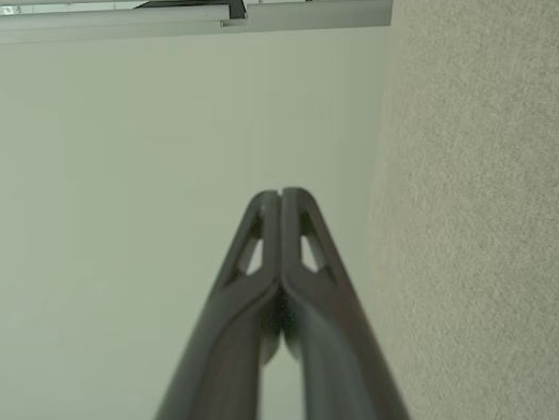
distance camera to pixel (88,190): 0.828 m.
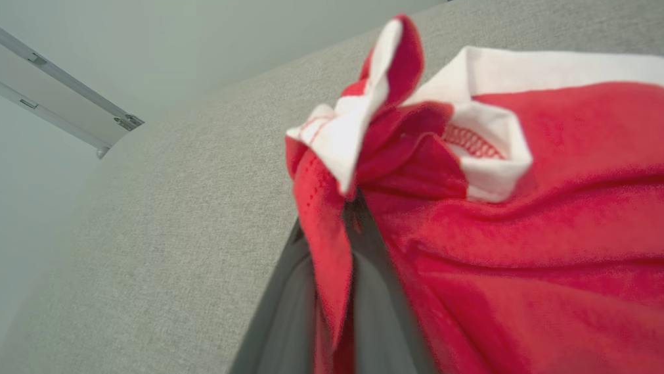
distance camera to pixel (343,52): 0.299 m.
